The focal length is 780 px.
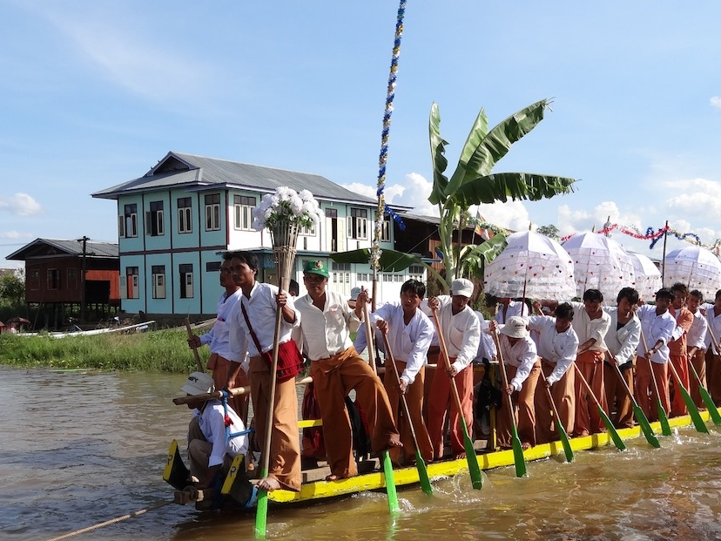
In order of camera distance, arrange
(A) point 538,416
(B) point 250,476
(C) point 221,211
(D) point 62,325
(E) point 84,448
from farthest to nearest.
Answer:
(D) point 62,325, (C) point 221,211, (E) point 84,448, (A) point 538,416, (B) point 250,476

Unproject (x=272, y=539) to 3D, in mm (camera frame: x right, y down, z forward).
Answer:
(-690, 2121, 6154)

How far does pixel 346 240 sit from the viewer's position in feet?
112

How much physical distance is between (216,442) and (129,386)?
38.1 feet

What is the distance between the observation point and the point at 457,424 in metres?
7.87

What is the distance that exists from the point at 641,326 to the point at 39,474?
790 centimetres

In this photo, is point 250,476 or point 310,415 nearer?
point 250,476

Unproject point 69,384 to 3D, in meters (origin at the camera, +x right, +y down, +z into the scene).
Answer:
(-6.75, 2.65, 17.94)

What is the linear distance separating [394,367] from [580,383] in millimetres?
3112

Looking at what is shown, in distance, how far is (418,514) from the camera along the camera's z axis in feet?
22.6

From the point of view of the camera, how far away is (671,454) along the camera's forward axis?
9.71 meters

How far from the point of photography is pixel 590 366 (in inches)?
374

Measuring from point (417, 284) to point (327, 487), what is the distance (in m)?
2.13

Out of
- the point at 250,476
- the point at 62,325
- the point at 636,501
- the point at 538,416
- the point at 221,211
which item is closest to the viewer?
the point at 250,476

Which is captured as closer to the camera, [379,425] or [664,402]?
[379,425]

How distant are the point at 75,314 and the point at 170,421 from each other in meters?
27.1

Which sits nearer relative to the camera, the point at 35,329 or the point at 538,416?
the point at 538,416

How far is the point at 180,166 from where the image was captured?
32.2 m

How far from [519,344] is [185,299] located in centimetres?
2428

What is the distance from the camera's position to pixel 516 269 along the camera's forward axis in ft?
33.3

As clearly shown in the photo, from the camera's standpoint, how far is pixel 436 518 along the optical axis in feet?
22.3

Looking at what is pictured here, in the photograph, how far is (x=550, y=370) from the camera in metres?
9.09

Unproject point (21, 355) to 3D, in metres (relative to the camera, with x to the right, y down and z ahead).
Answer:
(-10.28, 2.56, 23.39)
